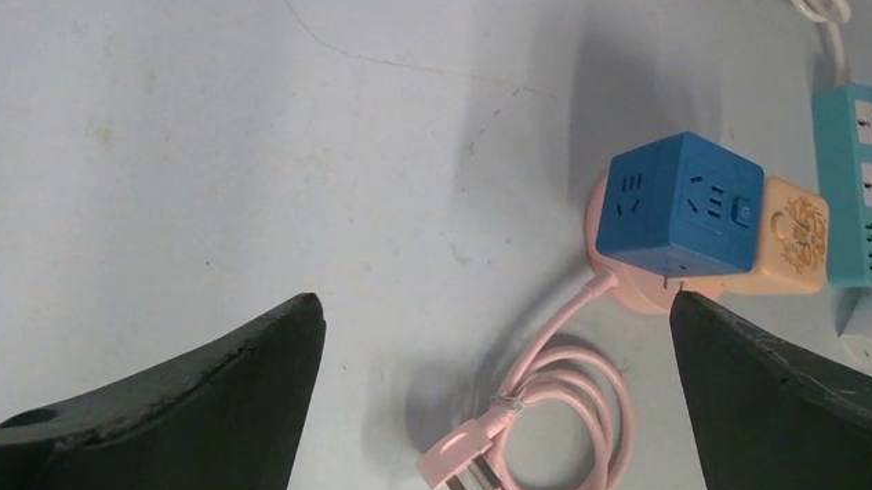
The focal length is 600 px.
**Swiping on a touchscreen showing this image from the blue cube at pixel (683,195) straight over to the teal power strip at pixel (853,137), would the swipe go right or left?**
right

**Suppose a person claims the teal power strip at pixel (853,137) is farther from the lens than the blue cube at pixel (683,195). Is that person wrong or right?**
right

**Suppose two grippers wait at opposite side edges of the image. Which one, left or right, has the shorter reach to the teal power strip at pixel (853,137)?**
right

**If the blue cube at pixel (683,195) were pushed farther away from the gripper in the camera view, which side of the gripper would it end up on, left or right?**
right

